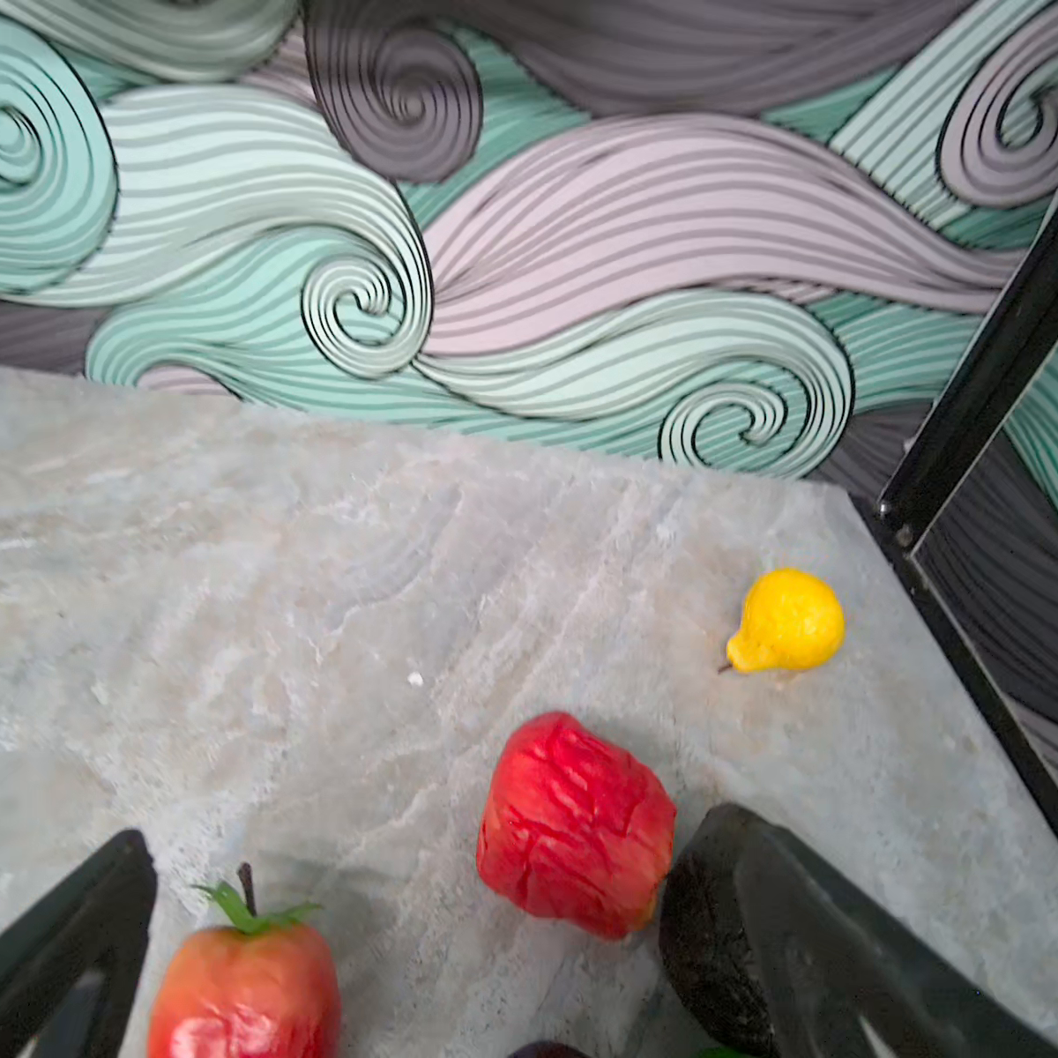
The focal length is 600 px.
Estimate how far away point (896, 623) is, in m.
0.380
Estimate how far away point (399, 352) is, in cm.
52.5
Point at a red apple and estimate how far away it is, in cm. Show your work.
Location: (249, 997)
Edge pixels: (171, 961), (332, 961)
Span in the image = 332 - 171 = 161 px
Real span ~ 5.1 cm
Distance from the camera = focal length * real span / span in the image = 600 * 5.1 / 161 = 19.0 cm
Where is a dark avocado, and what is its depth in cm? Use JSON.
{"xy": [701, 935], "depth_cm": 20.4}
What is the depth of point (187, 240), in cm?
50.3
